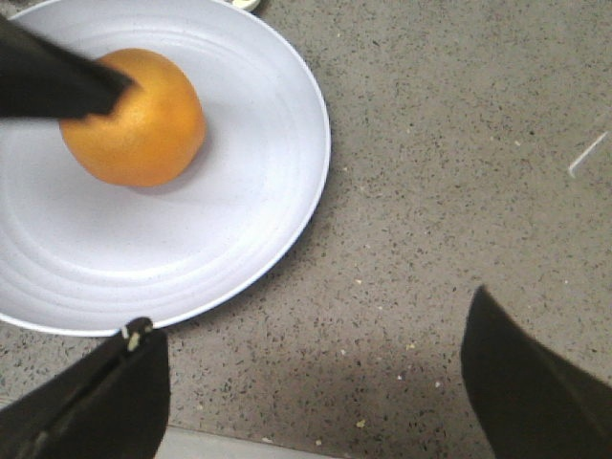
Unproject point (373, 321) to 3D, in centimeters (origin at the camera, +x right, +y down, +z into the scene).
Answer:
(3.8, 5.6, 25.6)

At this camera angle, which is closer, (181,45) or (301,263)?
(301,263)

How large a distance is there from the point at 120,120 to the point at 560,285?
0.26m

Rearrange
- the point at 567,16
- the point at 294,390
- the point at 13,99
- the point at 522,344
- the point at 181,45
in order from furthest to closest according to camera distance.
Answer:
the point at 567,16 > the point at 181,45 > the point at 294,390 > the point at 13,99 > the point at 522,344

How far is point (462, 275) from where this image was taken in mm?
272

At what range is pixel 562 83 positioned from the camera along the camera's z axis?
0.34 meters

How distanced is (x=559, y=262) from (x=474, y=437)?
115 millimetres

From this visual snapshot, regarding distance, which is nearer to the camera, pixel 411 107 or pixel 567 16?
pixel 411 107

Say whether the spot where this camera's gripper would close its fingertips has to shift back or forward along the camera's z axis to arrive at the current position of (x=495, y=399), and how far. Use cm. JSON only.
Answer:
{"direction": "back", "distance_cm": 1.8}

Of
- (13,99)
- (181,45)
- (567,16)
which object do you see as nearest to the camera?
(13,99)

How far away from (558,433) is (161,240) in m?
0.22

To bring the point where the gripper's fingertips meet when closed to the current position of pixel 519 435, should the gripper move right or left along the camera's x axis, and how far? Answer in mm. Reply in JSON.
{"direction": "right", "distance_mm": 38}

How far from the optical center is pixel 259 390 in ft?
0.78

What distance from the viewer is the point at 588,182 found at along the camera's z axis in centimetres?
30.7

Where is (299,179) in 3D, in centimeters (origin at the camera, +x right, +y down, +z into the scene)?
(-0.2, -2.3, 27.1)

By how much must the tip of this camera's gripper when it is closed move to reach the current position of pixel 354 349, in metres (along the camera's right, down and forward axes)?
(0.024, 0.037, 0.132)

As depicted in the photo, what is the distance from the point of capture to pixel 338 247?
0.899 feet

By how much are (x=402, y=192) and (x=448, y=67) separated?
0.370 ft

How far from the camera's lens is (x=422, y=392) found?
0.24 m

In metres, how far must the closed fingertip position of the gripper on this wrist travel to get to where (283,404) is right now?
0.13

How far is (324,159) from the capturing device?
26.3 cm

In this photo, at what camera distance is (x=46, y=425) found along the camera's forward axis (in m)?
0.07

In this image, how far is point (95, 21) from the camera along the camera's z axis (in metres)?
0.31

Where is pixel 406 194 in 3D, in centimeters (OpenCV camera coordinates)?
(6.4, -1.5, 29.2)

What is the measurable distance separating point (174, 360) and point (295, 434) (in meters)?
0.07

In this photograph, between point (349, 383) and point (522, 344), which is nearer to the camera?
point (522, 344)
